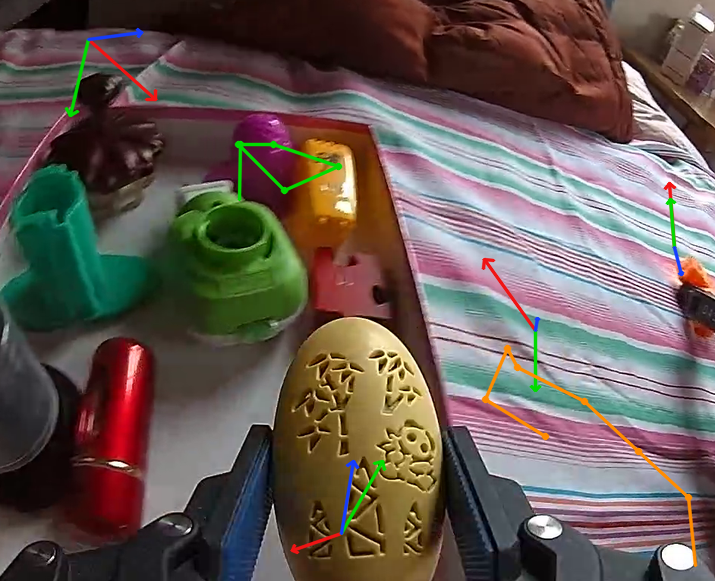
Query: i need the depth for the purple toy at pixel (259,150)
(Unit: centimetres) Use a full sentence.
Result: The depth of the purple toy at pixel (259,150) is 22.0 cm.
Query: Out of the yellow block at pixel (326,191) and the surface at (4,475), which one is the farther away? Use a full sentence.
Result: Of the yellow block at pixel (326,191) and the surface at (4,475), the camera is farther from the yellow block at pixel (326,191).
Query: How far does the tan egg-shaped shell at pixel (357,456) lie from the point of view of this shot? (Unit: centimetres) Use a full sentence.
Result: From the lens, the tan egg-shaped shell at pixel (357,456) is about 9.7 cm away.
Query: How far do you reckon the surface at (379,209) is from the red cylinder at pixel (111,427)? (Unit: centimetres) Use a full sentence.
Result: The Euclidean distance from the surface at (379,209) to the red cylinder at pixel (111,427) measures 15.9 cm.
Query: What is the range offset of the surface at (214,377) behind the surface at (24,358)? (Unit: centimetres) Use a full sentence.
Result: Relative to the surface at (24,358), the surface at (214,377) is further back by 6.6 cm.
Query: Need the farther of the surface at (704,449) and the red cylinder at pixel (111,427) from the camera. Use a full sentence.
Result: Between the surface at (704,449) and the red cylinder at pixel (111,427), the greater distance from the camera belongs to the surface at (704,449).
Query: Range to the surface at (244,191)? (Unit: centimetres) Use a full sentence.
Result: The depth of the surface at (244,191) is 23.0 cm.
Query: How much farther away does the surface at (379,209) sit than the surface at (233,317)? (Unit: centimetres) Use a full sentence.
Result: In this image, the surface at (379,209) is behind the surface at (233,317) by roughly 6.7 cm.
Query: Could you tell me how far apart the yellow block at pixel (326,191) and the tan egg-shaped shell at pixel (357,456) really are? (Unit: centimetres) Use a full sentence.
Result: distance from the yellow block at pixel (326,191) to the tan egg-shaped shell at pixel (357,456) is roughly 14.4 cm
